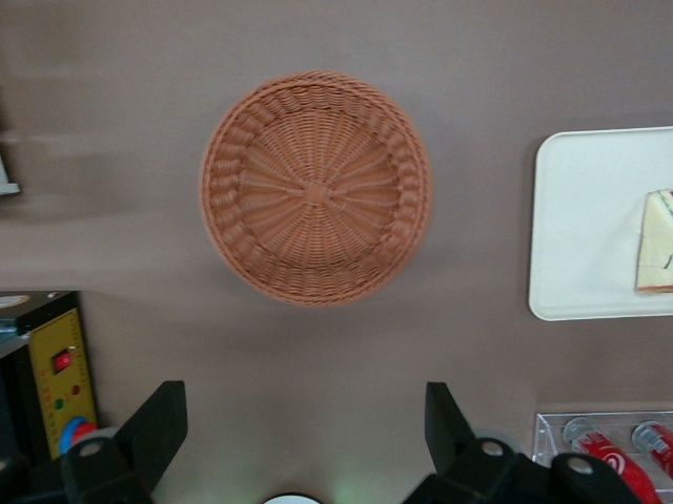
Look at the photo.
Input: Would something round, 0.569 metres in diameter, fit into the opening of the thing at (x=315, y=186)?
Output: No
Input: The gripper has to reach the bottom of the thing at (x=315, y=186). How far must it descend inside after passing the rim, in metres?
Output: About 0.048 metres
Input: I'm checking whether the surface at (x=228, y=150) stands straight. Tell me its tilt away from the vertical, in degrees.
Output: About 33°
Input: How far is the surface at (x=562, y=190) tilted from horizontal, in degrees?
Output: About 1°
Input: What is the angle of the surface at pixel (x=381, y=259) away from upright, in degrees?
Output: About 38°
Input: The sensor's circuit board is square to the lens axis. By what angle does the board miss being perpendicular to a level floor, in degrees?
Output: About 78°
